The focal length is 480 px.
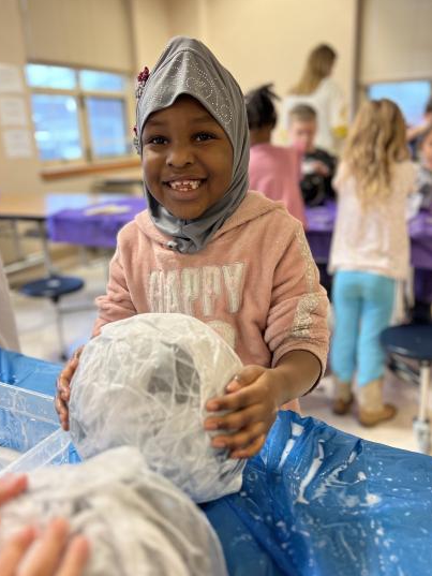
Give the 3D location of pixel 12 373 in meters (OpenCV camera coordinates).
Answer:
(-0.47, 0.20, 1.09)

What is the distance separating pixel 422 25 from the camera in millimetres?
5253

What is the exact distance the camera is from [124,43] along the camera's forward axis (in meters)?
5.75

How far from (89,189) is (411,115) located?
381cm

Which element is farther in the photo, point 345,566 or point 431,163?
point 431,163

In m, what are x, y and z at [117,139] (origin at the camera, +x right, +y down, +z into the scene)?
(-1.24, -1.86, 6.06)

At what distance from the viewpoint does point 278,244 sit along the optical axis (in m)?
0.89

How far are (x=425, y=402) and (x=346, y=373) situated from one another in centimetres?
39

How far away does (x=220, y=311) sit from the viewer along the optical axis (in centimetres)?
91

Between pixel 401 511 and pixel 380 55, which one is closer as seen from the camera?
pixel 401 511

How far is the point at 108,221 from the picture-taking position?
278 cm

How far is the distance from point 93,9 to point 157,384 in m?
5.80

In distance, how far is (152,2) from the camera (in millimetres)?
5993

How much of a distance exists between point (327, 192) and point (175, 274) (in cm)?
224

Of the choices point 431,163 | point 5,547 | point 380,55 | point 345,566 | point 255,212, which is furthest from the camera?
point 380,55

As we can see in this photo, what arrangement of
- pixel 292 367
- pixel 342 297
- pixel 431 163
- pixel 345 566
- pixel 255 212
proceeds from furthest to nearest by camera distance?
1. pixel 431 163
2. pixel 342 297
3. pixel 255 212
4. pixel 292 367
5. pixel 345 566

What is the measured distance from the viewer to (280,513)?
633 mm

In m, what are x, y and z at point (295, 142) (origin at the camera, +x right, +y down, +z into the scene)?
(0.49, -0.90, 3.00)

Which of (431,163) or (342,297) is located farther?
(431,163)

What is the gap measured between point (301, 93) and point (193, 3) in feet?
11.2

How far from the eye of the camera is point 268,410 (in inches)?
23.9

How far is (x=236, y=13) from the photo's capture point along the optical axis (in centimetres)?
601

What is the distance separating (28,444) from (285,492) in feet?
1.57
